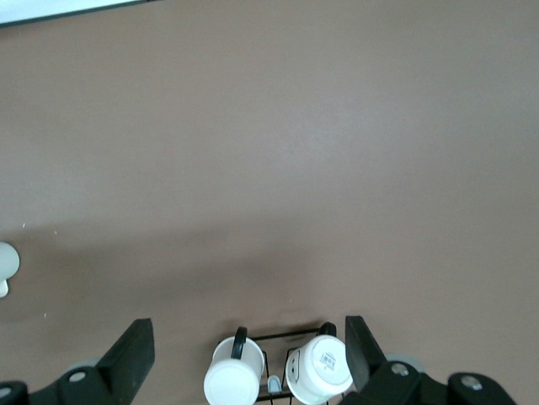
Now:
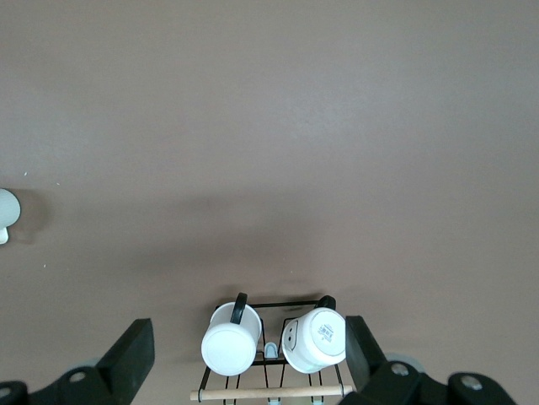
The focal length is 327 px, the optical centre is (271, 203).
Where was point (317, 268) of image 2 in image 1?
[316, 295]
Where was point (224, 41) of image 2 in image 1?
[207, 85]
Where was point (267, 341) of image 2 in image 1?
[270, 374]
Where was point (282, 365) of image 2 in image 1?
[289, 399]
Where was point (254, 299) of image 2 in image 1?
[256, 332]
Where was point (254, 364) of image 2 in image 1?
[260, 399]
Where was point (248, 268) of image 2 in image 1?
[247, 301]
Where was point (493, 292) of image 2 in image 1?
[495, 305]
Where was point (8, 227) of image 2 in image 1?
[8, 279]
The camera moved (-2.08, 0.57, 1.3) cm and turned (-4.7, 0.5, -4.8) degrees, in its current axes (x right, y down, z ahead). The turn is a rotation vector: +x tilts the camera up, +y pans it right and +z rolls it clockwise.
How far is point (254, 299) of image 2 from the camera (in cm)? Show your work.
In image 1: (256, 332)
Lens distortion: small
With the camera's turn undone = (256, 332) rotated by (4.7, -0.5, 4.8) degrees = (244, 300)
Disparity in x = 244 − 254 = -10 px
Pixels from centre = 244 − 271 = -27 px
Depth = (focal length × move right − pixels from centre × move ahead) / disparity = (327 × (-2.08) − (-27) × 1.3) / (-10) = (-680.16 − (-35.1)) / (-10) = -645.06 / (-10) = 64.5 cm
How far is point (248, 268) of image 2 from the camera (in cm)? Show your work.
In image 1: (247, 301)
Lens distortion: small
With the camera's turn undone = (247, 301) rotated by (4.7, -0.5, 4.8) degrees = (238, 270)
Disparity in x = 238 − 248 = -10 px
Pixels from centre = 238 − 271 = -33 px
Depth = (focal length × move right − pixels from centre × move ahead) / disparity = (327 × (-2.08) − (-33) × 1.3) / (-10) = (-680.16 − (-42.9)) / (-10) = -637.26 / (-10) = 63.7 cm
